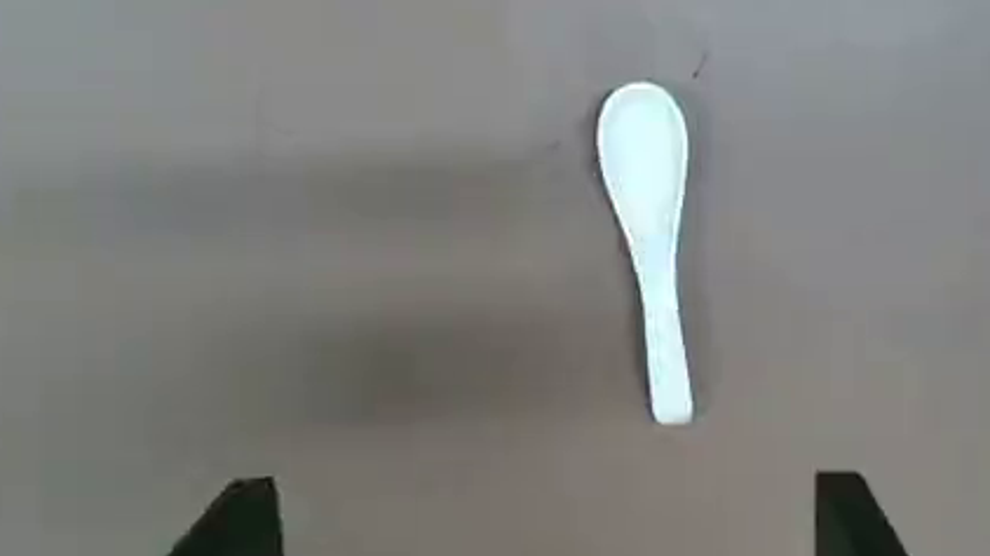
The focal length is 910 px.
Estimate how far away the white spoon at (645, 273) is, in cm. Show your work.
Real span ≈ 12.9 cm
Endpoints: (642, 83), (648, 383)
Apparent span = √((648 − 642)² + (383 − 83)²) = 300 px
Distance = focal length × real span ÷ apparent span = 910 × 12.9 ÷ 300 = 39.1 cm
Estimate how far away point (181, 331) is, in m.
0.387
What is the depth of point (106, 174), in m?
0.380
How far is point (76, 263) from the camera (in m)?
0.385
